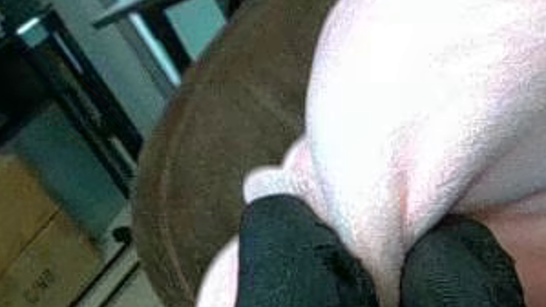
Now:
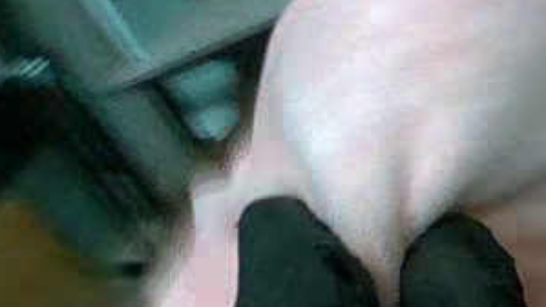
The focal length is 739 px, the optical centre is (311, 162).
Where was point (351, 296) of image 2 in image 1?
on the gripper
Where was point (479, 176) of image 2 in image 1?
moved
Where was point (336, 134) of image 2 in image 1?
moved
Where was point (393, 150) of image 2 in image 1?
moved
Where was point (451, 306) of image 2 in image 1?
on the gripper
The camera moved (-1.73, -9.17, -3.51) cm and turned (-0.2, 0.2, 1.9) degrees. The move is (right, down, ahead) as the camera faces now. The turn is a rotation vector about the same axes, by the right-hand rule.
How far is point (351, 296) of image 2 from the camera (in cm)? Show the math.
In image 1: it moves with the camera, so can't triangulate
Estimated depth: about 6.9 cm
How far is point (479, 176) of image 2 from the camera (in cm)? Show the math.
In image 1: it moved, so can't triangulate
Estimated depth: about 9.3 cm
